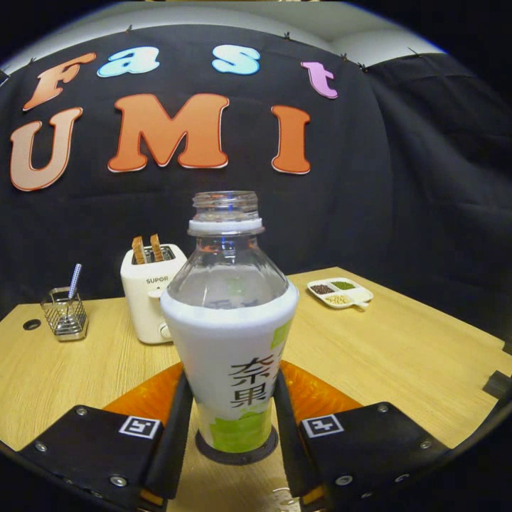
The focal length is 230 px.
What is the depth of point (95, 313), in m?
0.458
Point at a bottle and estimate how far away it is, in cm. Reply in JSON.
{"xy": [229, 297], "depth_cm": 8.6}
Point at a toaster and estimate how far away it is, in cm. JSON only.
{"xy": [146, 278], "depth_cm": 33.0}
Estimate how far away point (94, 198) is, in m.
0.524
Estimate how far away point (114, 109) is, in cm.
45.2
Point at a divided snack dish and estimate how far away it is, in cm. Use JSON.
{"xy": [339, 292], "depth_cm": 55.2}
